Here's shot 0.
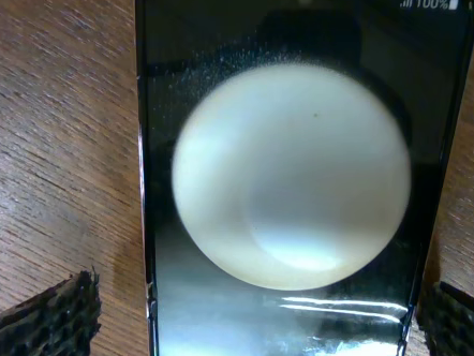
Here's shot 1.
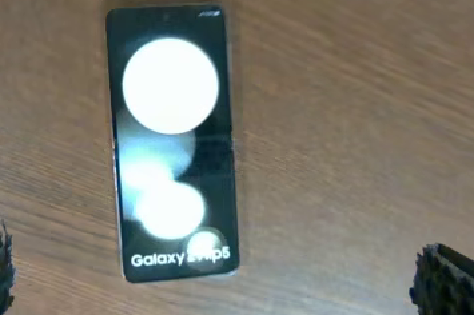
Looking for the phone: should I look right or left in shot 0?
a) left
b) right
b)
